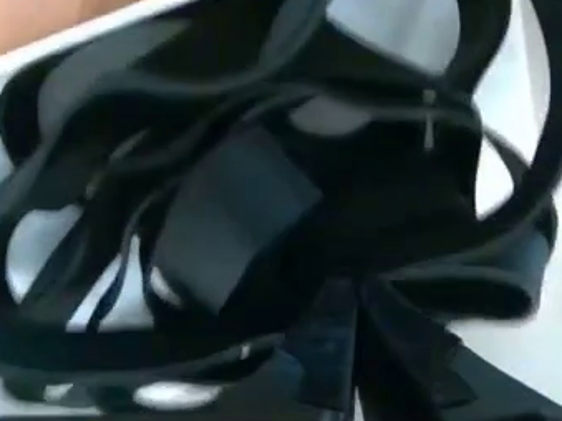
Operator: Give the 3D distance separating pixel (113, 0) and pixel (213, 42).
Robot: 3.2 centimeters
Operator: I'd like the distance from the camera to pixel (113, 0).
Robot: 13.6 centimeters
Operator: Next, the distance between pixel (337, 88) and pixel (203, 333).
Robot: 6.5 centimeters
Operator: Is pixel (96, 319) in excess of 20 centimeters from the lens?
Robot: no
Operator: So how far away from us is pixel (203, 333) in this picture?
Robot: 12.6 centimeters
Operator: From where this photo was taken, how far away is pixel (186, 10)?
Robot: 13.1 centimeters
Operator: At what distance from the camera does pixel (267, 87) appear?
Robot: 12.3 centimeters
